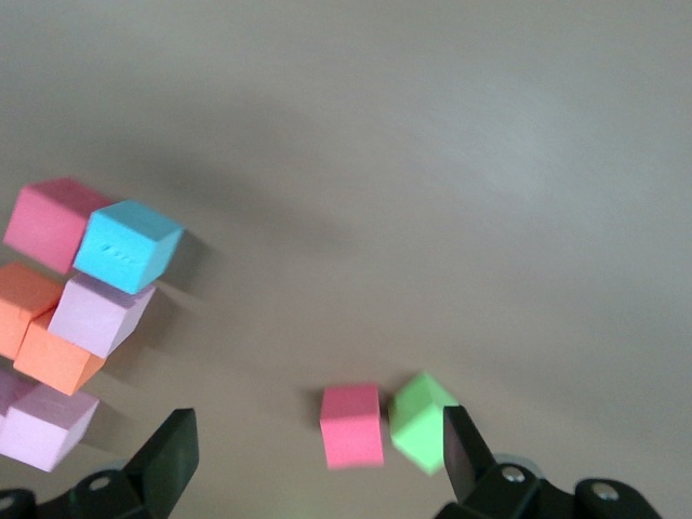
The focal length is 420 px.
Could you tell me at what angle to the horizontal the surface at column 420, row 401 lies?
Around 86 deg

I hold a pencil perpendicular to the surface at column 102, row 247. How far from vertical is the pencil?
Around 1 deg

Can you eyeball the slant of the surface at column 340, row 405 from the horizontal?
Around 90 deg

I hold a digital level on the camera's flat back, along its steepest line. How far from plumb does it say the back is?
Around 72 deg

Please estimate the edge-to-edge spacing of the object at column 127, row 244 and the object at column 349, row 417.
Around 8.3 inches

